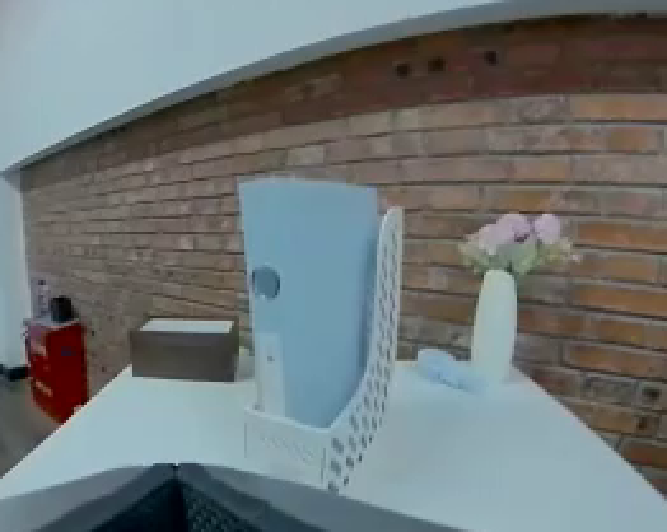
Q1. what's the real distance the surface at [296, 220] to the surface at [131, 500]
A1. I'd say 0.275 metres.

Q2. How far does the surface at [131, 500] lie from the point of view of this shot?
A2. 0.073 metres, roughly.

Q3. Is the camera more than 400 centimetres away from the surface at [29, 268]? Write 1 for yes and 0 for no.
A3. 0

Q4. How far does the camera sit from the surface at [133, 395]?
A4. 0.565 metres, roughly.

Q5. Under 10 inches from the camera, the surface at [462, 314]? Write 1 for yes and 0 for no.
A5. 0

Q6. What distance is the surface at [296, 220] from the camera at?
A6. 0.330 metres.

